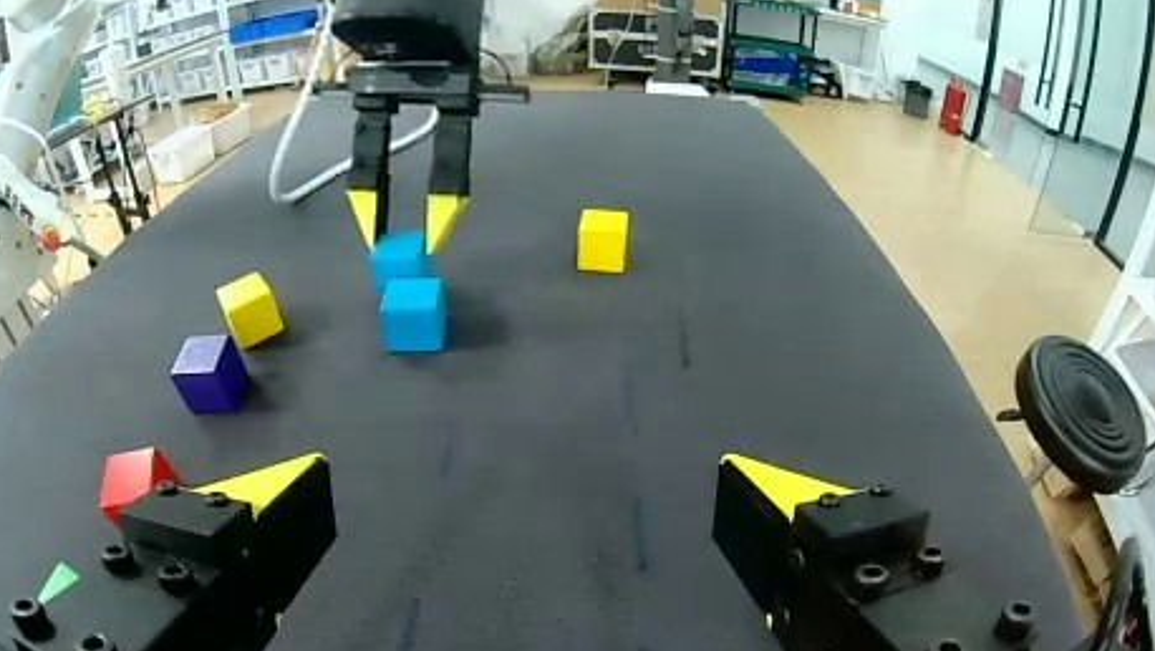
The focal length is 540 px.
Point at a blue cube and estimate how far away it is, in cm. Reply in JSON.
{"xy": [412, 306], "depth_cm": 27.1}
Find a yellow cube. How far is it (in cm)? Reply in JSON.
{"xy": [250, 306], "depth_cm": 27.7}
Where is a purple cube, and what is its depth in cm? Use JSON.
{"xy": [210, 377], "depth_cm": 22.6}
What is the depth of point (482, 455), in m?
0.226
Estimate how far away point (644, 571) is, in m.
0.177
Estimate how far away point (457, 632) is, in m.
0.157
